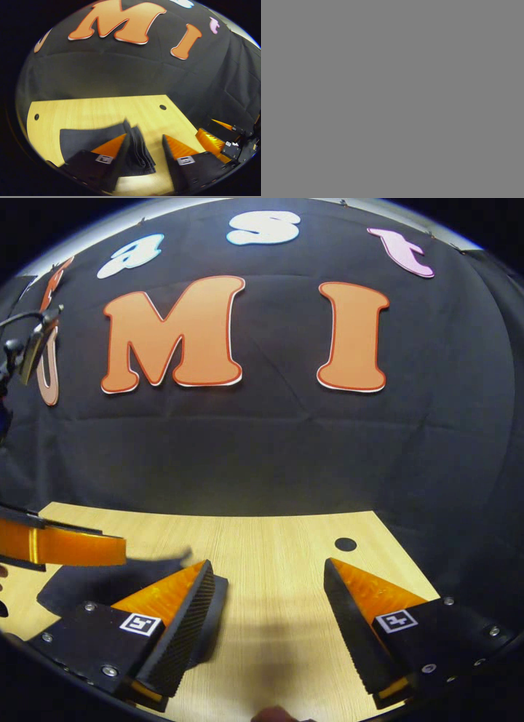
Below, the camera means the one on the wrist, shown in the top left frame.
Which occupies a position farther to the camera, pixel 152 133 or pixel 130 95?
pixel 130 95

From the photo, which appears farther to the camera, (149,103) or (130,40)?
(149,103)

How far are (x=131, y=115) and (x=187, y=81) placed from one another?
45.1 centimetres

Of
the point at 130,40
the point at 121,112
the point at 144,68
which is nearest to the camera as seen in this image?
the point at 130,40

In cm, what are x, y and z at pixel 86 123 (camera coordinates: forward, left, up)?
(38.5, 23.0, -14.2)

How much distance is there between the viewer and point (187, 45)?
0.932 ft

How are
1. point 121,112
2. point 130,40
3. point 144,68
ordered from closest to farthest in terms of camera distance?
1. point 130,40
2. point 144,68
3. point 121,112

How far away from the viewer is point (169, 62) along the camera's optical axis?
37.0 centimetres

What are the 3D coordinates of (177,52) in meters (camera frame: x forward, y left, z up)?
(0.322, -0.213, 0.258)

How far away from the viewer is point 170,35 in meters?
0.249

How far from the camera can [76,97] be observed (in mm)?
474

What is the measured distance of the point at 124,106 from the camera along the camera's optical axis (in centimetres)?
54.1

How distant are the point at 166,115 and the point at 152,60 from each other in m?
0.396

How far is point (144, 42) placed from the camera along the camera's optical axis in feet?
0.956

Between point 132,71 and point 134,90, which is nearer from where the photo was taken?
point 132,71

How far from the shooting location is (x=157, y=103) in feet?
1.997

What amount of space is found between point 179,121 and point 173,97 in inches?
8.83

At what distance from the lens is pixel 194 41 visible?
0.858 feet

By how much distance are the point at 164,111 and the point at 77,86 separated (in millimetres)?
577

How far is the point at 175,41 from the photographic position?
277 mm

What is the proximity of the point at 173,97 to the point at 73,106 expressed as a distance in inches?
28.25

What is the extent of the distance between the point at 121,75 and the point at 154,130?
1.205ft

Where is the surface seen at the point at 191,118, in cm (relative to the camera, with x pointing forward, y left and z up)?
(84.3, -73.4, -28.9)
